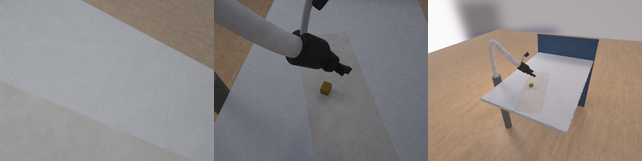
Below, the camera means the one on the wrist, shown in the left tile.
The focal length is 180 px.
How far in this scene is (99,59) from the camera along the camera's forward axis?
1.400ft

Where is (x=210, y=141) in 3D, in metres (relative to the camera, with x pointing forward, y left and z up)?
(0.335, -0.185, -0.110)

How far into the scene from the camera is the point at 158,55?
470mm

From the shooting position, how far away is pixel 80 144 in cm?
28.9

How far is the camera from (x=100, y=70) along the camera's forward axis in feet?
1.324

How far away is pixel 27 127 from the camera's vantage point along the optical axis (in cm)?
29.2

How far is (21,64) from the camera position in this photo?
37.9 centimetres

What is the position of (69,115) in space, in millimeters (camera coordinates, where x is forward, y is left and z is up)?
(319, 67, -63)

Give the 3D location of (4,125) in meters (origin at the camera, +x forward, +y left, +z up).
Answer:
(0.287, 0.170, -0.074)

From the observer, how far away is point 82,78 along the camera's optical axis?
381mm

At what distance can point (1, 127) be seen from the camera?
0.283 metres

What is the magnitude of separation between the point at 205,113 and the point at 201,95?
1.80 inches

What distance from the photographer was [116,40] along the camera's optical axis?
484 millimetres
